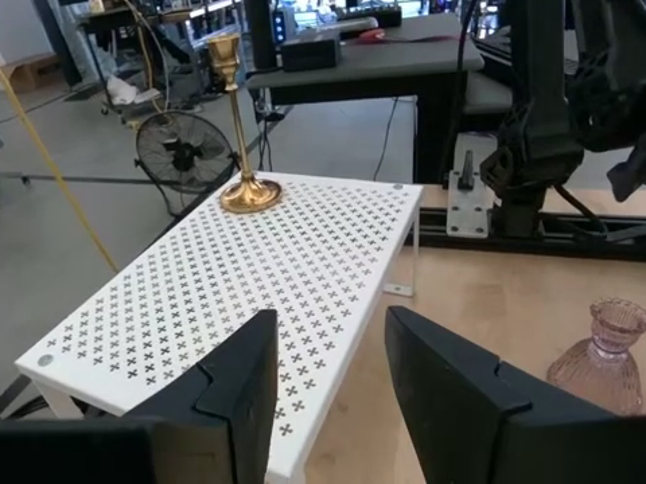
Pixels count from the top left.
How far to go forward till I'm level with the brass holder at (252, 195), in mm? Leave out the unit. 340
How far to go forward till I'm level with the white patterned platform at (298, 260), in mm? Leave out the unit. 237
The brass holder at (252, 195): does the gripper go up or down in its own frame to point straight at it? down
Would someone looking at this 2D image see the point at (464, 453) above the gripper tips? no
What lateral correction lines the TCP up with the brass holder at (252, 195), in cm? left 4.7
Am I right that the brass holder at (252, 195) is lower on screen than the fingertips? no
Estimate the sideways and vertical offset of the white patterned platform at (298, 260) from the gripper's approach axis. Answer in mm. left 2, down 78
